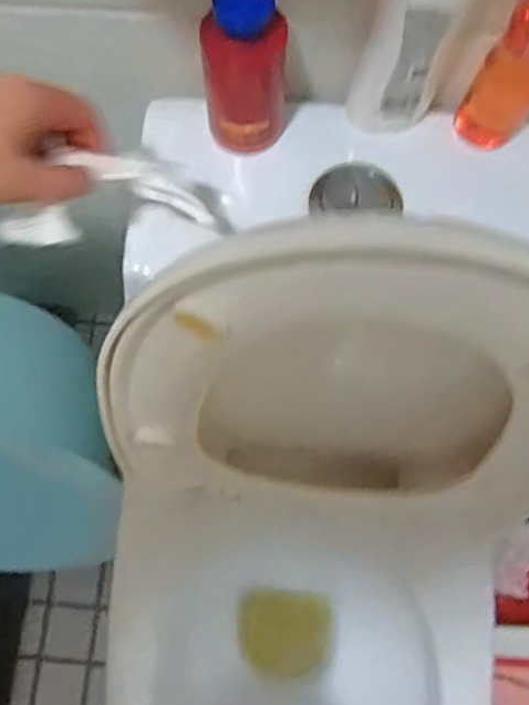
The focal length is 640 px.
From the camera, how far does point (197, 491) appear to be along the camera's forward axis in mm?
619

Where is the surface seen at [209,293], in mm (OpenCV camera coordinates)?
(-29, -31, 336)

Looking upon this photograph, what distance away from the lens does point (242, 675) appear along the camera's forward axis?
785 millimetres

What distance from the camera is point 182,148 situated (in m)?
0.541

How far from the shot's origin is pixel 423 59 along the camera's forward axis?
0.422 meters

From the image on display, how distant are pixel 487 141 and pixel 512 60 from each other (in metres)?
0.069

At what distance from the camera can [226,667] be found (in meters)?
0.789

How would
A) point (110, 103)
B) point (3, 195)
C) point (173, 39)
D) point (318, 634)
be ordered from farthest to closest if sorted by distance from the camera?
point (318, 634) → point (110, 103) → point (173, 39) → point (3, 195)

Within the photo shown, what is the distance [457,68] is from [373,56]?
0.293ft

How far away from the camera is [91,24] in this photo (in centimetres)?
45.6

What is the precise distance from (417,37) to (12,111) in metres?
0.252

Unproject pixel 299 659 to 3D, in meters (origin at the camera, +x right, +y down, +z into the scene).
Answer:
(0.039, 0.357, 0.783)

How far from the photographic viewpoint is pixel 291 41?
1.597 feet

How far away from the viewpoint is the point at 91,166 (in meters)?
0.384

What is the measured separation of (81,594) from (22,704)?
169mm

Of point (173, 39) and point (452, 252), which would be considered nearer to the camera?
point (452, 252)

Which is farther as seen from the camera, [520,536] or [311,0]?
[520,536]

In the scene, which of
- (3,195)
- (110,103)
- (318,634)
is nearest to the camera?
(3,195)

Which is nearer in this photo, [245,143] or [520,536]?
[245,143]

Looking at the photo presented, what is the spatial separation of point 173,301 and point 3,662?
2.891ft

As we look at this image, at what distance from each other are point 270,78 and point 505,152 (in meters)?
0.219

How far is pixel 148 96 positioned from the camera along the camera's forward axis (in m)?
0.509

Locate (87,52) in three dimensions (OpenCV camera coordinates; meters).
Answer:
(-0.136, -0.231, 0.476)
